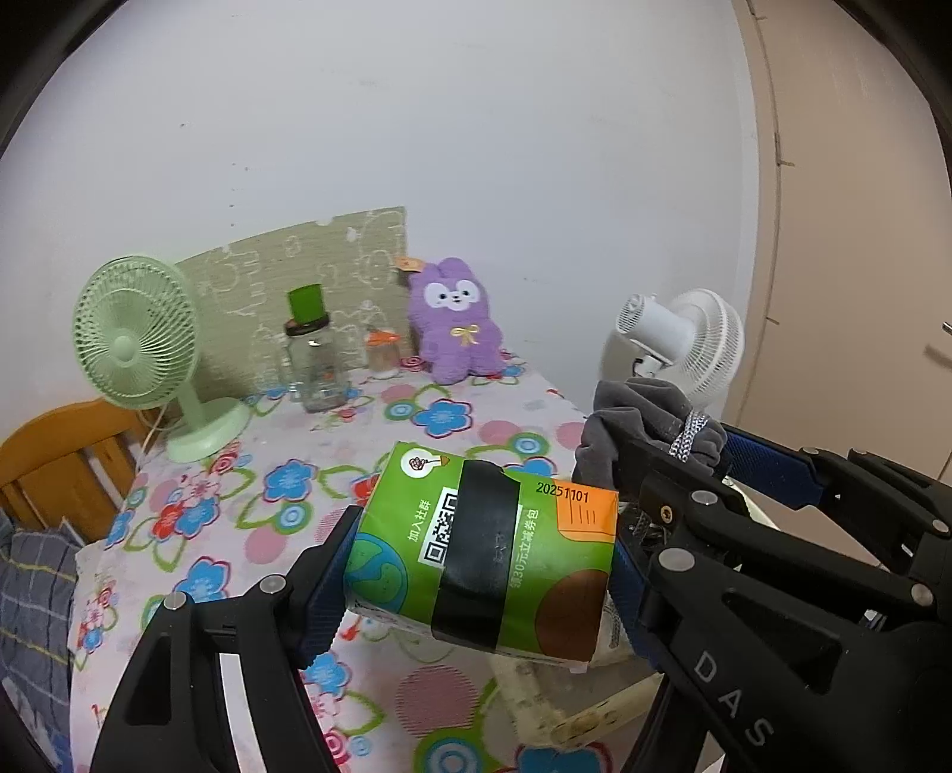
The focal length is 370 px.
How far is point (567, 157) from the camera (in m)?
0.59
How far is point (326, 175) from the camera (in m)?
0.48
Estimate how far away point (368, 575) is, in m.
0.09
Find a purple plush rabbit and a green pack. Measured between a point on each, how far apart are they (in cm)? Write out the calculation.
Purple plush rabbit: pixel (447, 310), depth ≈ 56.6 cm
Green pack: pixel (553, 567), depth ≈ 9.1 cm
Offset across the image ≈ 22.1 cm
Depth offset = 56.6 - 9.1 = 47.5 cm
Straight-line distance = √(offset across the image² + depth offset²) = √(22.1² + 47.5²) = 52.4 cm
